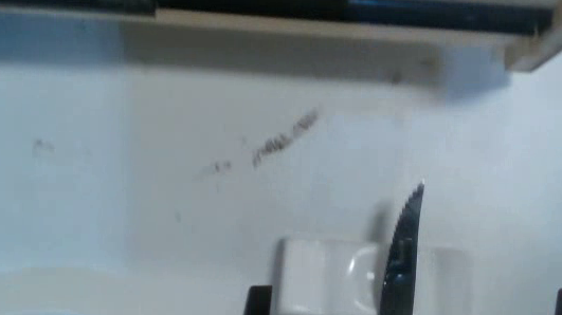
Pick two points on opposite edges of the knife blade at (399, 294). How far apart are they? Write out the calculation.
True span ≈ 1.8 cm
Opposite edges: (381, 293), (414, 296)
Span in the image = √((414 - 381)² + (296 - 293)²) = 33 px
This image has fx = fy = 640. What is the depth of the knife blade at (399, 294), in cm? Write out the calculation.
Depth = focal length · true span / span in the image = 640 · 1.8 / 33 = 34.9 cm
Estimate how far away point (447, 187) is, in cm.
36.7
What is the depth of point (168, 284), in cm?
34.9
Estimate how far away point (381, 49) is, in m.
0.375
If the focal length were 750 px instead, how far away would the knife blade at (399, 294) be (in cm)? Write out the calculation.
Depth = focal length · true span / span in the image = 750 · 1.8 / 33 = 40.9 cm
